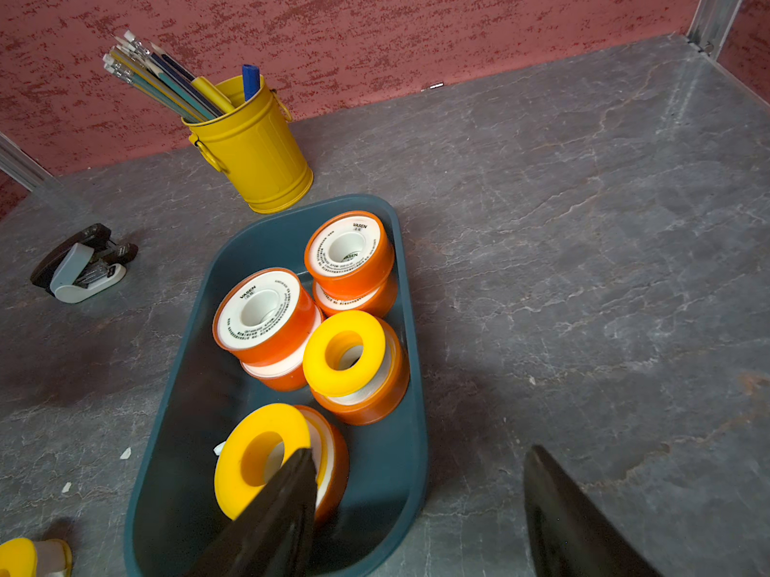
Sideways adjustment for the orange sealing-tape roll at 348,251, in centimeters? Digits only. Use signs: + is right. Answer: -6.0
Would the hand remain short of the orange sealing-tape roll at 348,251 following a 40 cm forward move along its axis? Answer yes or no. Answer: no
